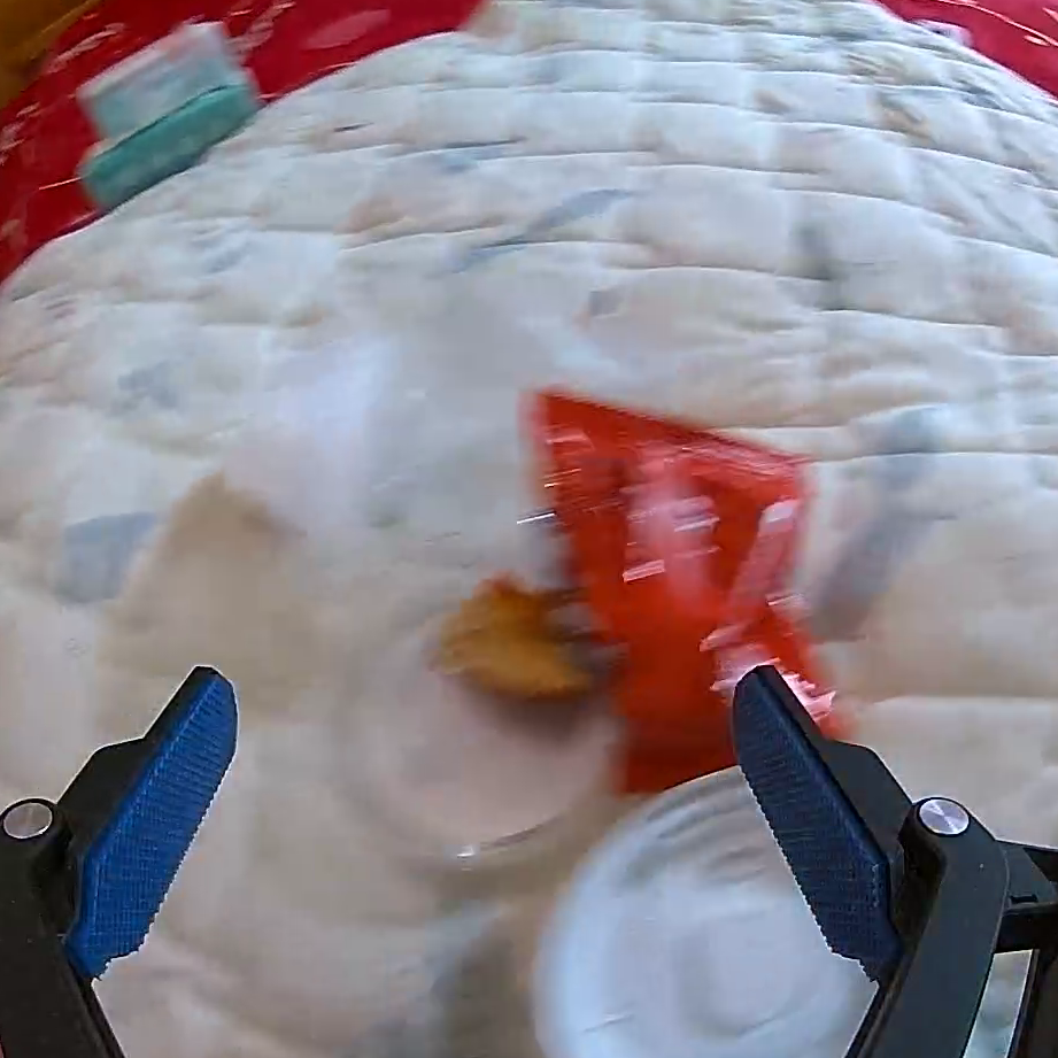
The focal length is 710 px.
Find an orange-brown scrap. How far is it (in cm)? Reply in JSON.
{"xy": [514, 641], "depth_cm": 18.1}
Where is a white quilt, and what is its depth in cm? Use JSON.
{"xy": [710, 188], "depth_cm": 30.0}
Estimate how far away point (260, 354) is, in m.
0.31
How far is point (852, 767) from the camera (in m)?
0.08
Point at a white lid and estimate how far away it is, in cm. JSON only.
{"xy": [699, 980], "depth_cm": 13.4}
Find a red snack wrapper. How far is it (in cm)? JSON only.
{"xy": [688, 532], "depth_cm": 16.3}
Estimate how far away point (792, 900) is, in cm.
14.0
